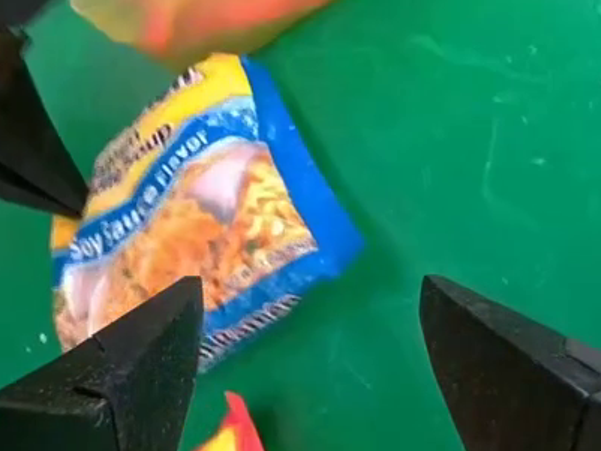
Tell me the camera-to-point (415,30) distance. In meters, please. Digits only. 0.202
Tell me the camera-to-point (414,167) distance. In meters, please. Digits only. 0.182
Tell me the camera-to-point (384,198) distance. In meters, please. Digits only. 0.183
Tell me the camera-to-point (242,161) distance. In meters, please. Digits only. 0.169
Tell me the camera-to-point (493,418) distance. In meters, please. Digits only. 0.080
